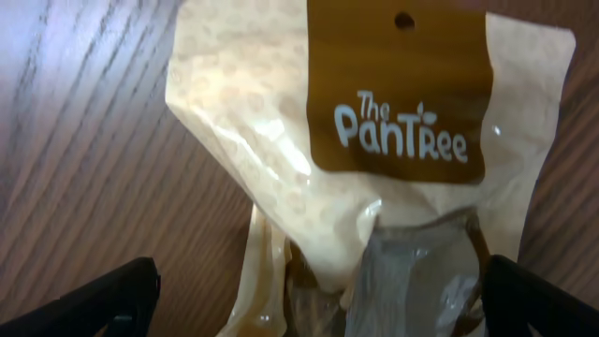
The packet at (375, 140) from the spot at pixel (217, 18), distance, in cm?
6.7
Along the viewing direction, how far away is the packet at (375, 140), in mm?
96
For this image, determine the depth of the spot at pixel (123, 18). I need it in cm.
10.9
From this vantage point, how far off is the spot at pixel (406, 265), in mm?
129
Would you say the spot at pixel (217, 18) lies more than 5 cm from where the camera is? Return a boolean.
True
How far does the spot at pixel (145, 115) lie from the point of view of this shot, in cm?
11.9
